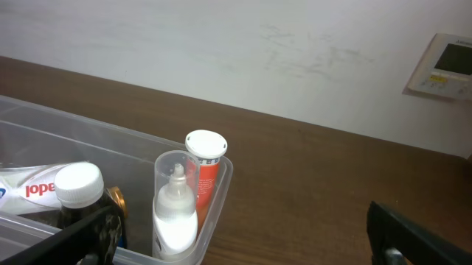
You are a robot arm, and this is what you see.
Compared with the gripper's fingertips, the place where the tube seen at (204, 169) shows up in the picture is higher.
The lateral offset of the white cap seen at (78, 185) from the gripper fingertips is 11 centimeters to the left.
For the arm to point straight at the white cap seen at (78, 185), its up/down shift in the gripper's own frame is 3 centimeters down.
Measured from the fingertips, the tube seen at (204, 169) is 10 centimeters away.
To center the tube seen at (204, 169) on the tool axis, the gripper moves 2 centimeters to the left and 4 centimeters down.
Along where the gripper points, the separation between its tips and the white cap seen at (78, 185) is 7 centimeters.
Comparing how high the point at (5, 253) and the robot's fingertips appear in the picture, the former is lower.
